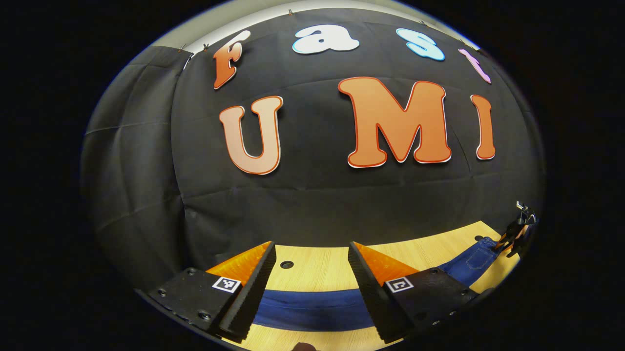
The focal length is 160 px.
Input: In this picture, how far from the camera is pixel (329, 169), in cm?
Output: 49.2
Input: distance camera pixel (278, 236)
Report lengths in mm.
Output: 667
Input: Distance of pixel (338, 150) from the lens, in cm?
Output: 46.1
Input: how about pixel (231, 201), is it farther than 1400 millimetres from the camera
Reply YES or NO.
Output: NO
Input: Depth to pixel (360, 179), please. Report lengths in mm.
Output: 481
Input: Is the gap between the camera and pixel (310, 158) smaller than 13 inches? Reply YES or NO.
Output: NO
